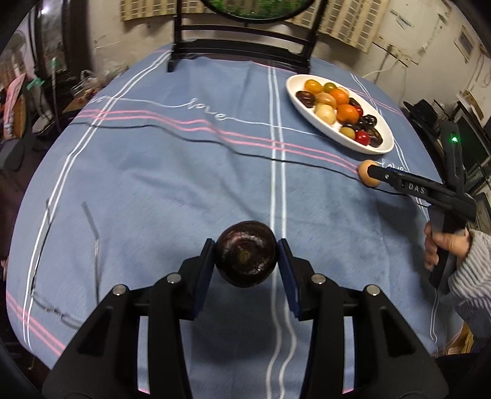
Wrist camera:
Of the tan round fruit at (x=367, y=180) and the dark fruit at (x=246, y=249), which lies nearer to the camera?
dark fruit
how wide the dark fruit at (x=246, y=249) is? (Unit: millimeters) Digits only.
40
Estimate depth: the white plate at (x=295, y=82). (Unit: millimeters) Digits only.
341
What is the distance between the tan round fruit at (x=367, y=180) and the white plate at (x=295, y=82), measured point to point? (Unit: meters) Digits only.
0.251
